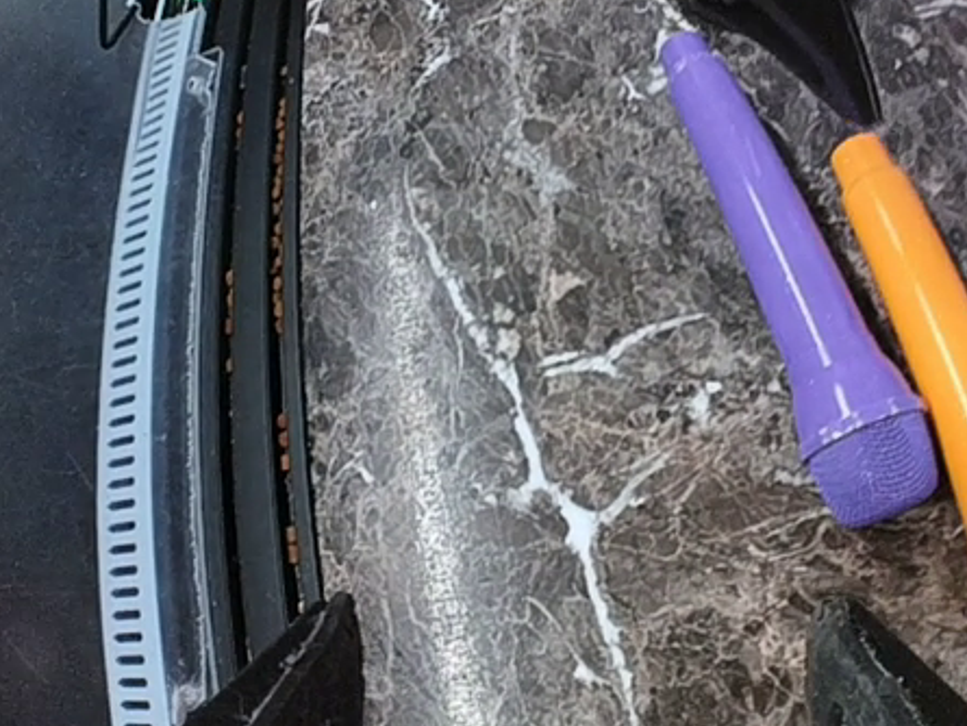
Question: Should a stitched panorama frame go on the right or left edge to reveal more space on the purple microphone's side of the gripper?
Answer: right

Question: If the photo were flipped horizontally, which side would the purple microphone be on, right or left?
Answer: left

